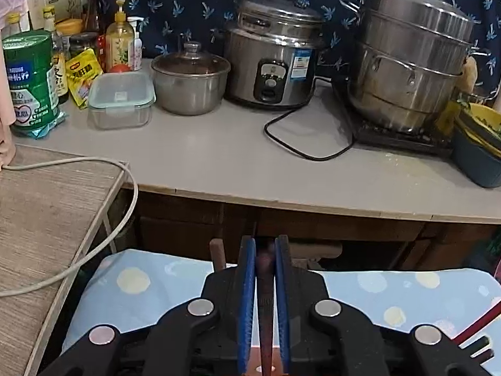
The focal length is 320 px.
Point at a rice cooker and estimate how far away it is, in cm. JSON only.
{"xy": [273, 43], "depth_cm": 69.7}
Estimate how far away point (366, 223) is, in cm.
71.0
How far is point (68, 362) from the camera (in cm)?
5.0
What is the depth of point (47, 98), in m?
0.550
